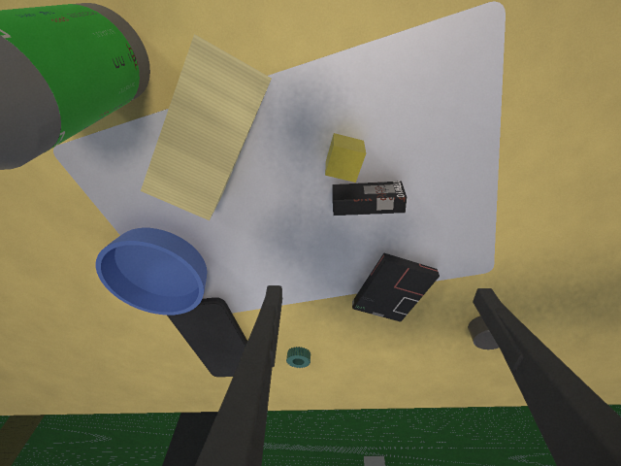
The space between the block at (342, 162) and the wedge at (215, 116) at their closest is 2.1 in.
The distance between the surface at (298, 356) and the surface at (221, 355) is 3.8 in.
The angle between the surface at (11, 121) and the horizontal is 63°.
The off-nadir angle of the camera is 38°.
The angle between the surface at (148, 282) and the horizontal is 0°.
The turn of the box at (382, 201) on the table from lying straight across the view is 5°.
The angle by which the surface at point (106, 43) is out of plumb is 0°.
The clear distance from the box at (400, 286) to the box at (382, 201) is 2.3 in.
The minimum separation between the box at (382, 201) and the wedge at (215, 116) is 2.9 in.
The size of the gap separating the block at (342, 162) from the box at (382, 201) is 0.5 in.
